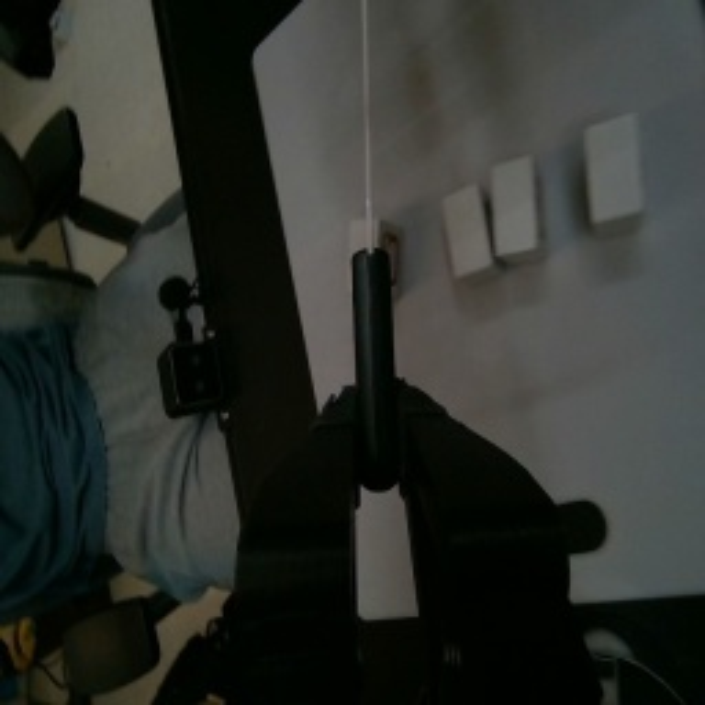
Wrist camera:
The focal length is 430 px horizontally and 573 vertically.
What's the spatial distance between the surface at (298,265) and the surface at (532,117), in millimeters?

187 millimeters.

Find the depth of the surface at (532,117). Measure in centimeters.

26.0 centimeters.

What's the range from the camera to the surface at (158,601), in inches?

28.4 inches.

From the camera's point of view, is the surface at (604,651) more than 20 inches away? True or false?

False.

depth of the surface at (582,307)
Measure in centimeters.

24.4 centimeters.

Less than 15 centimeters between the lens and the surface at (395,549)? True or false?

False.

